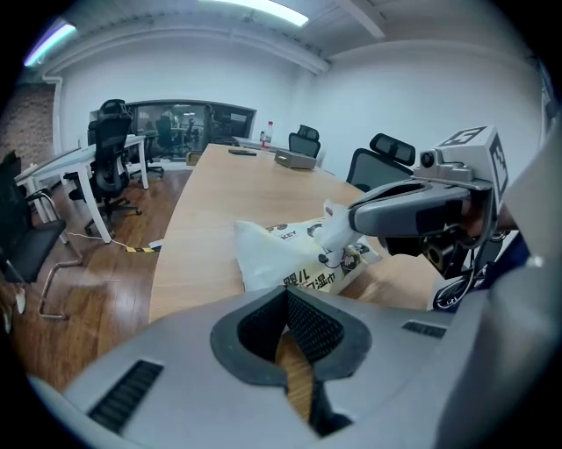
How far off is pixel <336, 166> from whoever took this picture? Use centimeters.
173 cm.
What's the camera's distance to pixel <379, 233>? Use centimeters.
8 cm.
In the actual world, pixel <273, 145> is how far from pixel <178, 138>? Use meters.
1.97 m.
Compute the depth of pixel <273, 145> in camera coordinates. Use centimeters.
207 cm.
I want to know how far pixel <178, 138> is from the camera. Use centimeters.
200 cm.
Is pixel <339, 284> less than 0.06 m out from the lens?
No.
